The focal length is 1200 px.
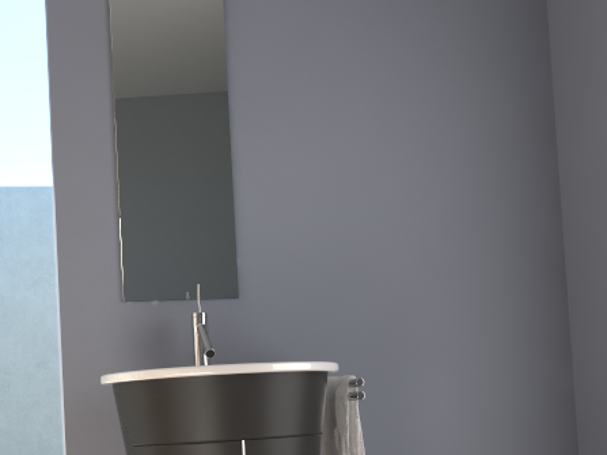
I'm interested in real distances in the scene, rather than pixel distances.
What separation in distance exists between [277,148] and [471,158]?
0.66 m

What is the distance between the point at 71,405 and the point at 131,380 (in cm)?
58

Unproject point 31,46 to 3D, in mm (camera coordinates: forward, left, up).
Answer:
(3839, 842, 556)

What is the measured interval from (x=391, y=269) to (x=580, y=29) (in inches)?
39.1

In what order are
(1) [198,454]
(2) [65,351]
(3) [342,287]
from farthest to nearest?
(3) [342,287]
(2) [65,351]
(1) [198,454]

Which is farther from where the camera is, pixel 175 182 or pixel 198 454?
pixel 175 182

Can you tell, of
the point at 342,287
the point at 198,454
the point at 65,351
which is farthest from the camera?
the point at 342,287

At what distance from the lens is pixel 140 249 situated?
12.1 feet

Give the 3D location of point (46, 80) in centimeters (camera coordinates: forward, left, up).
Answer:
(383, 80, 45)

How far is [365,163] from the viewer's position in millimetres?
3921

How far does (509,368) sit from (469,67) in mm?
1019

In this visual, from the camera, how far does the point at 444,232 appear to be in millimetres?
3950

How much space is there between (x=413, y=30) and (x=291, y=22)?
0.42m

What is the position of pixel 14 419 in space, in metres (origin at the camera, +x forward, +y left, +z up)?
(3.63, 0.87, -0.58)

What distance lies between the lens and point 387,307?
386 cm

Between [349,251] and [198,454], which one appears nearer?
[198,454]

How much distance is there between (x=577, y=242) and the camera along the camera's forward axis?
156 inches

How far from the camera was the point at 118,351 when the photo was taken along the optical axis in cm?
363

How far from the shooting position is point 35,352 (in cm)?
368

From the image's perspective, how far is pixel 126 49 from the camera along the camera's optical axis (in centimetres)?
378

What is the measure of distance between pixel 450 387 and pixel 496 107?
96cm

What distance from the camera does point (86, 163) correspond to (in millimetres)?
3701
